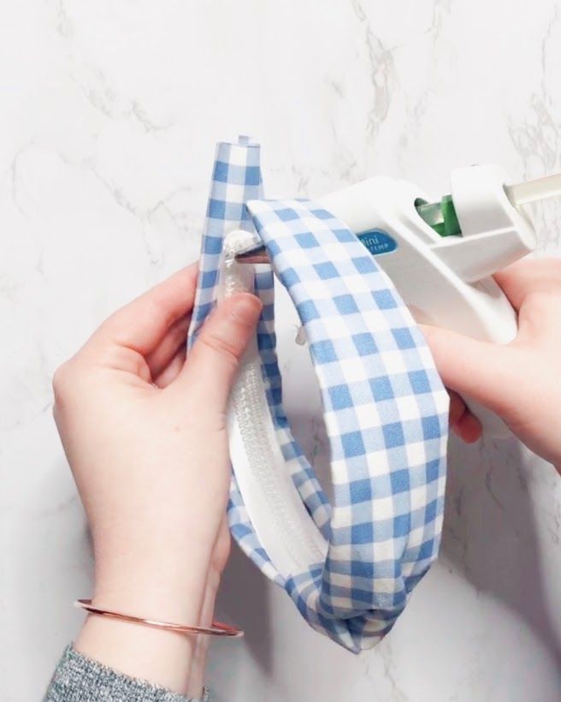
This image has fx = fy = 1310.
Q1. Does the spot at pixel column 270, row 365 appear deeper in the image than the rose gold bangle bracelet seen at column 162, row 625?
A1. Yes

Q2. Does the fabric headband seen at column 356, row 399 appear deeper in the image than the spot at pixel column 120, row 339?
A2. No

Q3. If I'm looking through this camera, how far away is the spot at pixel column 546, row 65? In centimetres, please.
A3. It's roughly 59.6 centimetres from the lens.

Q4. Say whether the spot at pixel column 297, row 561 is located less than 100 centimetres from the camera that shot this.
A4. Yes

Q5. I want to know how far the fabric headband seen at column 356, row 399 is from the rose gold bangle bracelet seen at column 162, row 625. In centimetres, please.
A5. Around 11.2 centimetres.

